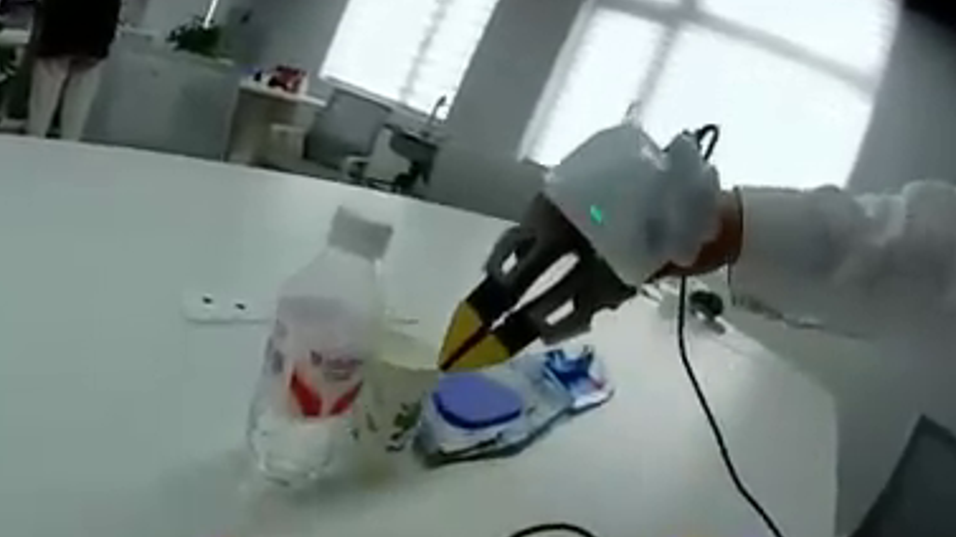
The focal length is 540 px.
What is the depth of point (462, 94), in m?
3.25
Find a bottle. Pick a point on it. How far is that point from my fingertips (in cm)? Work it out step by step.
Where the fingertips would meet: pixel (443, 527), depth ≈ 12.4 cm
Bottle: pixel (328, 307), depth ≈ 27.0 cm
Forward = object depth - fingertip depth = 27.0 - 12.4 = 14.6 cm
Right of the fingertips ≈ -6.2 cm
Down from the fingertips ≈ -5.8 cm
Distance = sqrt(forward^2 + right^2 + down^2) = sqrt(14.6^2 + (-6.2)^2 + (-5.8)^2) = 16.9 cm
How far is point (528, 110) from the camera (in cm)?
295.8
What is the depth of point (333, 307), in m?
0.27
